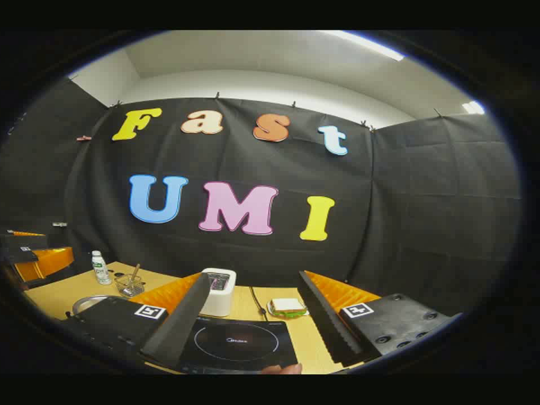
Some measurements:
- what is distance of the spot at pixel (288, 224) to the camera
[1] 34.3in [2] 52.6in
- 1
- How much farther from the viewer is the spot at pixel (170, 102) than the spot at pixel (349, 316)?
[1] 51.7in [2] 14.4in [3] 27.3in [4] 98.0in
- 3
- What's the depth to the spot at pixel (347, 180)?
[1] 62.8in [2] 36.9in
- 2
- What's the 3D distance the spot at pixel (347, 182) to the spot at pixel (170, 102)?
[1] 22.8in [2] 50.0in [3] 109.5in
- 2
